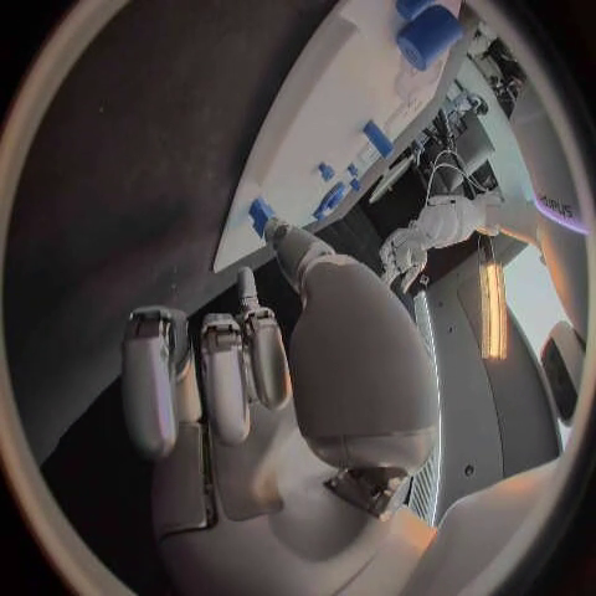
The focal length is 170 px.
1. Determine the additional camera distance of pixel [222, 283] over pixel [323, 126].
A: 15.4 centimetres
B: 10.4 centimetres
A
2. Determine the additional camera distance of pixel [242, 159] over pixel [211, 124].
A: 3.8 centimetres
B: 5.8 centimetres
A
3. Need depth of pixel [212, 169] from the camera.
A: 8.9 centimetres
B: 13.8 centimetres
A
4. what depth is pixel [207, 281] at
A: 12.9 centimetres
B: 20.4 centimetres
B
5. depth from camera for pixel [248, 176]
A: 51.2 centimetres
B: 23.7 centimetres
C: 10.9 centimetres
C
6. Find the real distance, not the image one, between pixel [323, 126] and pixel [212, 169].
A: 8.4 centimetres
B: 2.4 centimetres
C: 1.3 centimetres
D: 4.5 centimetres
A
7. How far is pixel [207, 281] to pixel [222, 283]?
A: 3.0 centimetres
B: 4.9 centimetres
B
